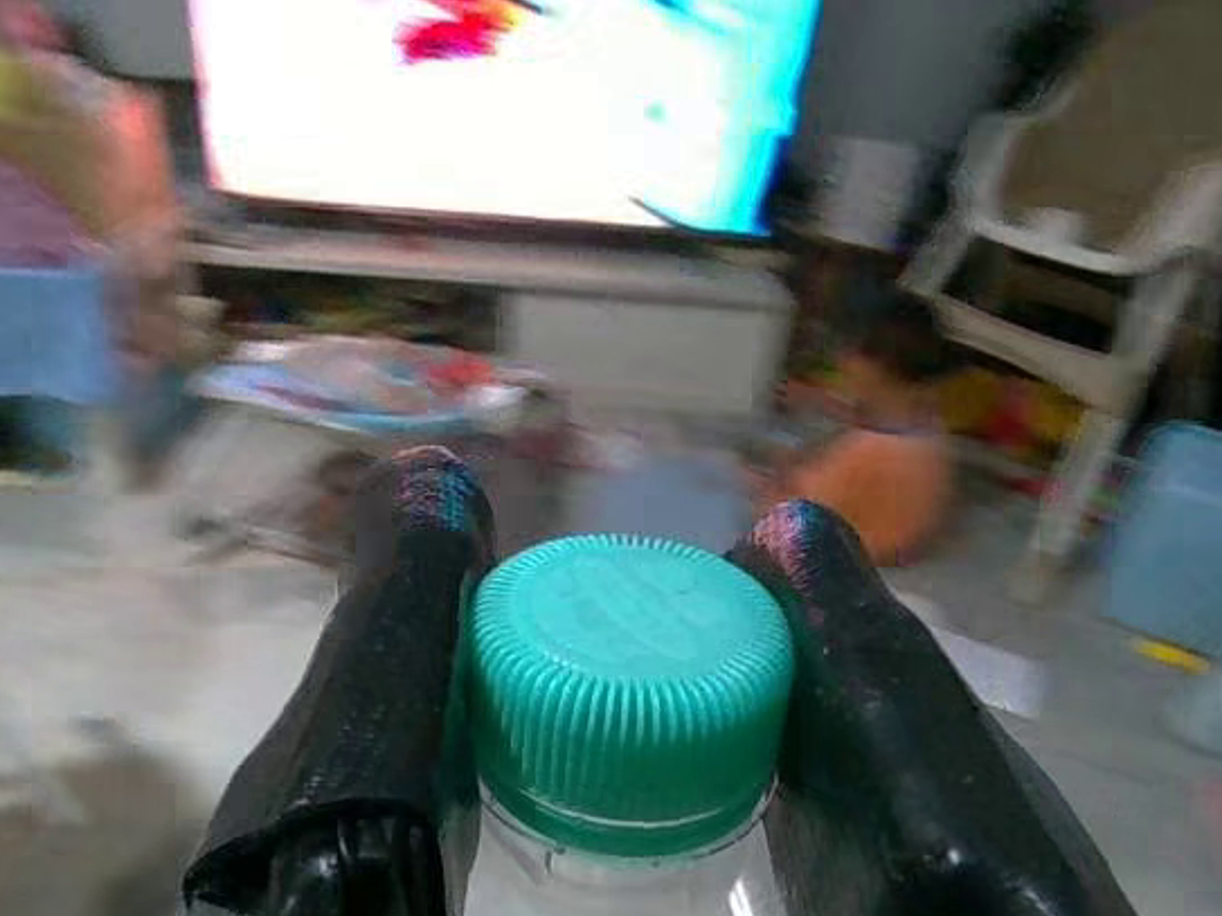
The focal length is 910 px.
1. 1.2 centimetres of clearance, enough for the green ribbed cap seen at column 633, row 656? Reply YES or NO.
NO.
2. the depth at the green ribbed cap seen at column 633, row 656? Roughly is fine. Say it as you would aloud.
Seven centimetres.
